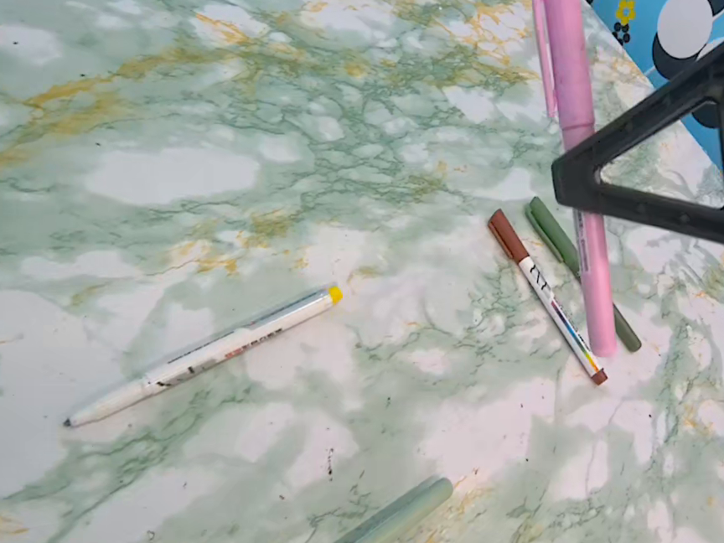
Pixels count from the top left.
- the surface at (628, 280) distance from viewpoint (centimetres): 42.8
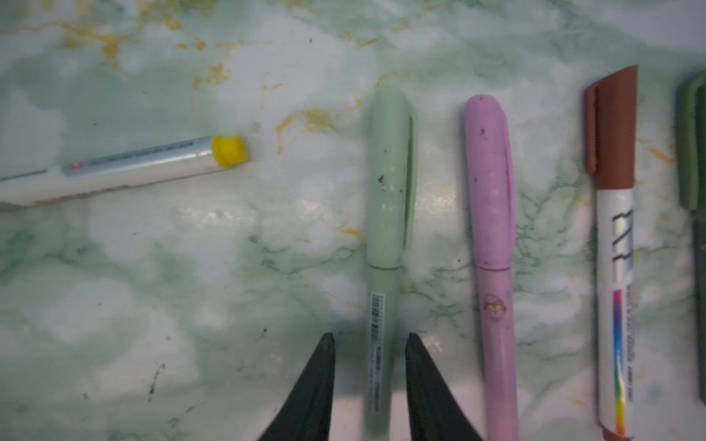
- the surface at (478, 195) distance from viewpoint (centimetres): 8.8
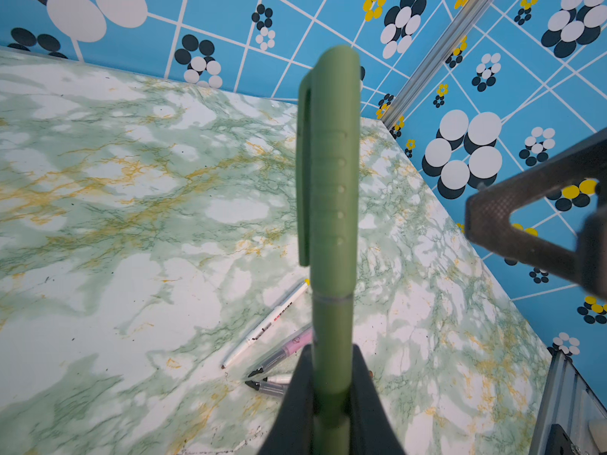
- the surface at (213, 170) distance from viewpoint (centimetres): 36.7
